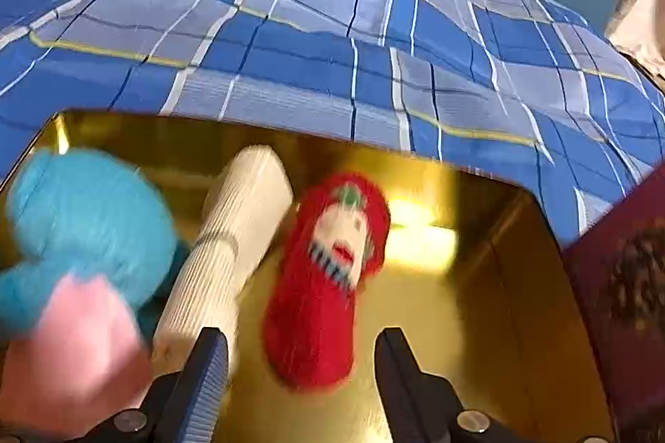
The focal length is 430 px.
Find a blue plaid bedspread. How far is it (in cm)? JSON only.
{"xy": [240, 28], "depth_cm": 37.7}
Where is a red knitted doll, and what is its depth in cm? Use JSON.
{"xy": [331, 281], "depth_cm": 17.4}
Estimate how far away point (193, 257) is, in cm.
16.2
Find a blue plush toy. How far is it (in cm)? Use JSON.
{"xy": [85, 232], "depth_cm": 14.4}
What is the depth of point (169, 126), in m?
0.212
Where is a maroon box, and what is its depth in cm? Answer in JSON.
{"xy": [662, 295], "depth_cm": 14.1}
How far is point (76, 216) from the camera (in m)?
0.143
